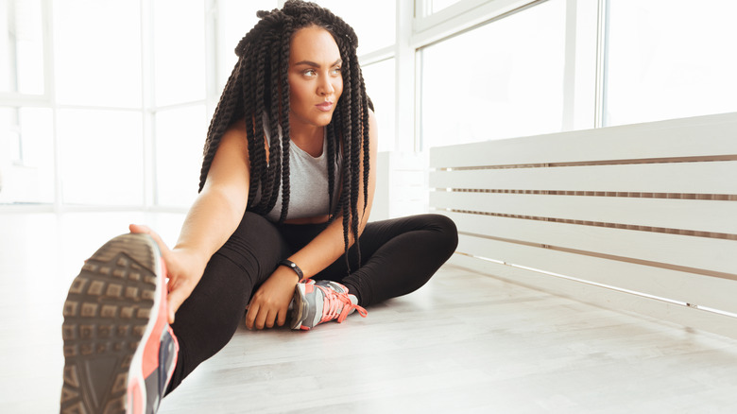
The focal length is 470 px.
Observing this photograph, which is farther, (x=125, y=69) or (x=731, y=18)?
(x=125, y=69)

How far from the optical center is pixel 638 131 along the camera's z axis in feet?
4.11

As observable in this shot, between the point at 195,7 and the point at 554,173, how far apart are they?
4.73 m

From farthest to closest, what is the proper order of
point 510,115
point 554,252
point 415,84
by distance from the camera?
point 415,84 → point 510,115 → point 554,252

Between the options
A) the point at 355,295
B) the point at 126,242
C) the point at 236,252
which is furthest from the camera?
the point at 355,295

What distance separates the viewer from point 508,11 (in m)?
2.15

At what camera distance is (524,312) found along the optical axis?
49.8 inches

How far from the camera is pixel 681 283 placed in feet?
3.81

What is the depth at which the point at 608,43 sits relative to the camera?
1.74 meters

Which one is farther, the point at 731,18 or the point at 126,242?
the point at 731,18

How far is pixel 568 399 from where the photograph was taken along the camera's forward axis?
0.74m

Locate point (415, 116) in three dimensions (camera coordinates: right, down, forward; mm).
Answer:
(296, -570, 2979)

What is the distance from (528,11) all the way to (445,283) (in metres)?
1.28

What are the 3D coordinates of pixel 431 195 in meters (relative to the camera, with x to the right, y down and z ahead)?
(0.28, -0.05, 2.14)

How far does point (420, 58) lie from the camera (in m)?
2.90

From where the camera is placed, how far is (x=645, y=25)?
5.22ft

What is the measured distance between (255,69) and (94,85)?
5267 millimetres

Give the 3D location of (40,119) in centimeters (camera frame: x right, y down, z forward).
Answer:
(-353, -94, 506)

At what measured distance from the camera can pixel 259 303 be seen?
104cm

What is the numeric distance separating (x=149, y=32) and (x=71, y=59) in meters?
0.88

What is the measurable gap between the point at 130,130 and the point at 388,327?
5.32 metres

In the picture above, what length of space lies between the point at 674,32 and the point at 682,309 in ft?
2.98

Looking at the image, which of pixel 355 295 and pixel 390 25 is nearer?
pixel 355 295
